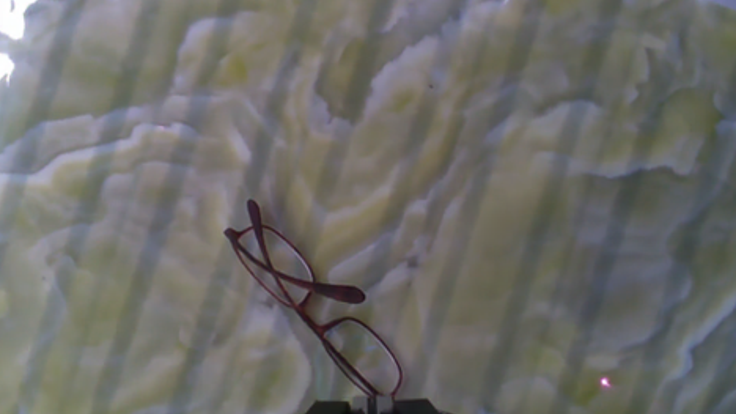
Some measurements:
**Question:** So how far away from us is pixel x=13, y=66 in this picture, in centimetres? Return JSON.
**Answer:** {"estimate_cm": 39.2}

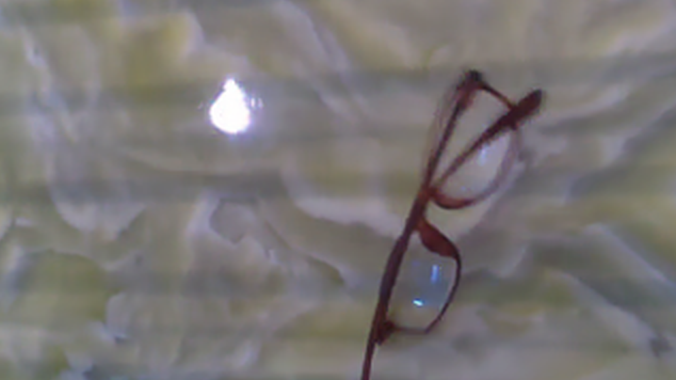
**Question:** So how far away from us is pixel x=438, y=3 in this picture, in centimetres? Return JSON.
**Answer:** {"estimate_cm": 35.6}

